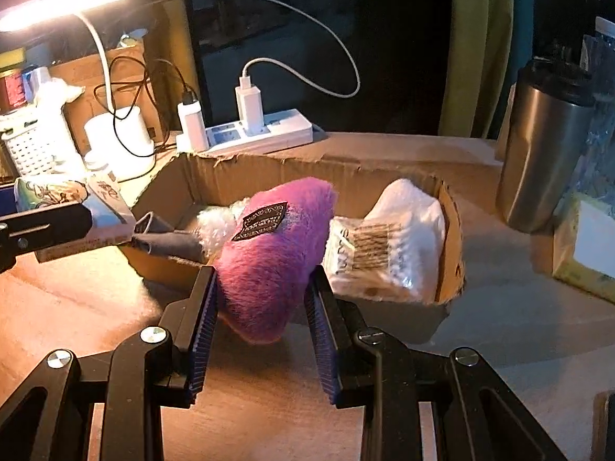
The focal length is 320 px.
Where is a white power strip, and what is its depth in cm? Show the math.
Position in the image: (286, 129)
Endpoints: (209, 146), (311, 123)
Size in the image = sqrt((311 - 209)**2 + (146 - 123)**2) = 105 px
True size ~ 14.5 cm
Distance = focal length * true size / size in the image = 320 * 14.5 / 105 = 44.2 cm
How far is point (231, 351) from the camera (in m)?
0.222
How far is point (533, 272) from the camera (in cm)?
21.7
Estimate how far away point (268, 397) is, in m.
0.188
